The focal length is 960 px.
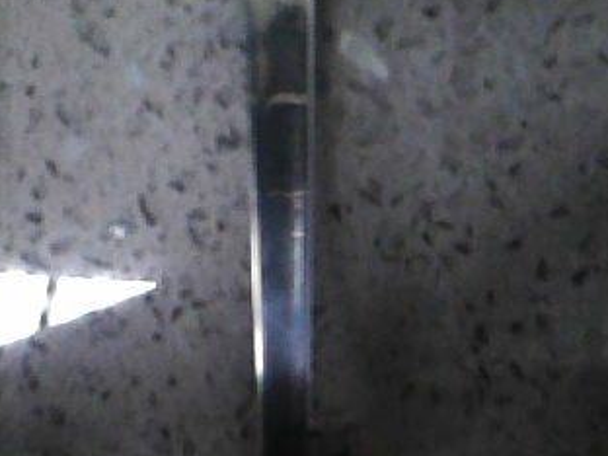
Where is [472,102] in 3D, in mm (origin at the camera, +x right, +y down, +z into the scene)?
(21, -15, 120)

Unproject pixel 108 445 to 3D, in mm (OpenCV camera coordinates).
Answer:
(-26, 29, 124)

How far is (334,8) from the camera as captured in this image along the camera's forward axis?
0.12 meters

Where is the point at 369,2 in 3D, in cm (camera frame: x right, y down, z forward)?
(0.8, -2.7, 11.8)

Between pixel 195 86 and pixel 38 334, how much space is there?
3.7 centimetres

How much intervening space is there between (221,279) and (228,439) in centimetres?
2.1

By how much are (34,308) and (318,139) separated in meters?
0.04

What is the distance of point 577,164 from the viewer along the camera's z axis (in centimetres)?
12.1

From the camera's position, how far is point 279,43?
0.12 m

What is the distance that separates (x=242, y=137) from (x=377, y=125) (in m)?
0.02

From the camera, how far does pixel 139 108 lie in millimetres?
118

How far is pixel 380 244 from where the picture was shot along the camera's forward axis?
0.12 metres

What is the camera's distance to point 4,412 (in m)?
0.12

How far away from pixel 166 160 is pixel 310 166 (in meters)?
0.02

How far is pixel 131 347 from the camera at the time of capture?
0.12 metres

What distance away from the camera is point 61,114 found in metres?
0.12

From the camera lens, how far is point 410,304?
12.3cm

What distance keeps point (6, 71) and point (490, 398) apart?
0.242 ft
